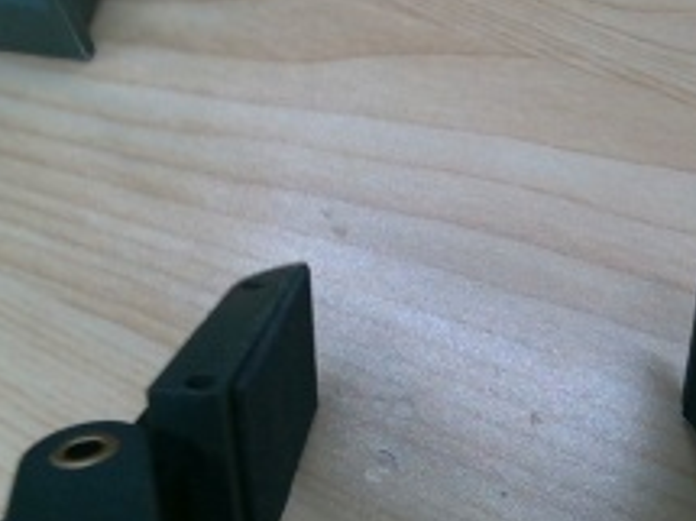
Input: The surface at (79, 101) or the surface at (642, 215): which one is farther away from the camera?
Output: The surface at (79, 101).
Input: the surface at (636, 309) further than 70 millimetres from cam
Reply YES or NO.
Output: YES.
Input: Between the surface at (425, 415) and the surface at (652, 56), which is further from where the shot was taken?
Output: The surface at (652, 56).
Input: What's the distance to the surface at (254, 76) from the camera position, in mm?
Output: Approximately 146 millimetres.
Input: How far does the camera sit from the surface at (383, 373), in mm?
Output: Approximately 109 millimetres.
Input: I'm wondering how far the surface at (383, 373) is from the surface at (652, 56). (in mm)
Output: Approximately 87 millimetres.
Input: How far apart, point to point, are the surface at (254, 76) and the surface at (642, 215), in mm?
Output: Approximately 80 millimetres.
